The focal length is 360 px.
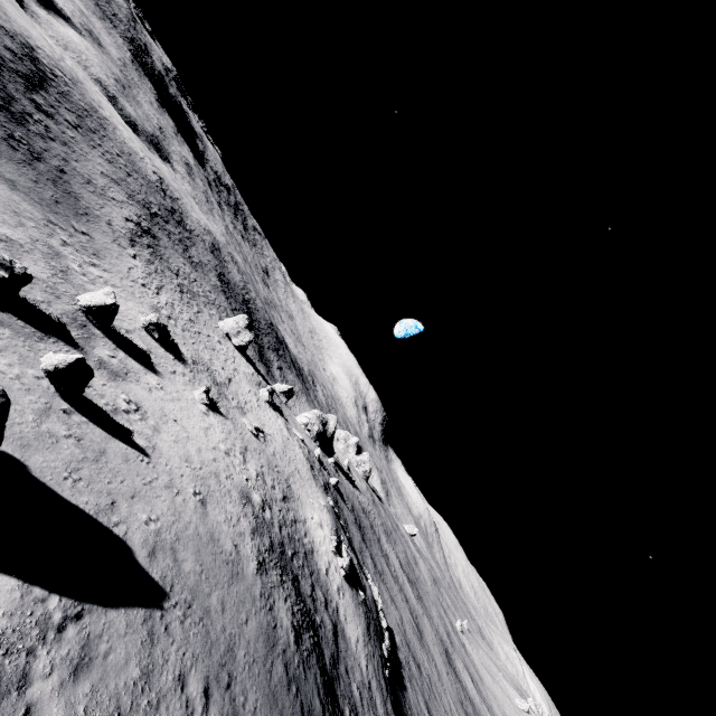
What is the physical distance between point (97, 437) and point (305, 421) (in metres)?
58.6

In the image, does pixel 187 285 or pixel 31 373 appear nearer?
pixel 31 373

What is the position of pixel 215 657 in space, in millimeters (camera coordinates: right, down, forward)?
(-4473, 9385, 11227)

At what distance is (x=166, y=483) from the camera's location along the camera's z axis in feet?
49.8

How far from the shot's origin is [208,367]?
39.5m

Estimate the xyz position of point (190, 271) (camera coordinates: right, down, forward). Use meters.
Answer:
(-29.20, -15.14, 62.50)

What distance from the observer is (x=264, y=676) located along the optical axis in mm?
12945

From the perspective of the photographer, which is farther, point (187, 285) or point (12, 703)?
point (187, 285)

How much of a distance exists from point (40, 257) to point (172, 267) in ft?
105

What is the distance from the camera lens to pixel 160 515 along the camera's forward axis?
13.3m

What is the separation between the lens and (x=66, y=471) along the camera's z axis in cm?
1085

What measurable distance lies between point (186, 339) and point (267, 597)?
102 feet

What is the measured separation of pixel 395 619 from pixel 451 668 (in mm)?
36909

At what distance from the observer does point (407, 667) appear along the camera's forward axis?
143ft

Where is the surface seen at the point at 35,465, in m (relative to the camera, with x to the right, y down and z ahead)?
(-9.02, 3.02, 10.01)

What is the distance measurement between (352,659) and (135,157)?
79.8 m

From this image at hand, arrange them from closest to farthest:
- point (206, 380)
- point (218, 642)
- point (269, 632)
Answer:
point (218, 642), point (269, 632), point (206, 380)

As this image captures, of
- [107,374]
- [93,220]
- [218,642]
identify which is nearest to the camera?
[218,642]

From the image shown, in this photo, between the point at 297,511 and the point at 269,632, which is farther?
the point at 297,511

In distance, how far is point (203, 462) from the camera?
2031cm

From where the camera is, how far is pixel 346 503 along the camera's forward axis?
60781 mm

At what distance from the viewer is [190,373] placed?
33.2 metres

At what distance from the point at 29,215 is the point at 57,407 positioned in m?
23.9
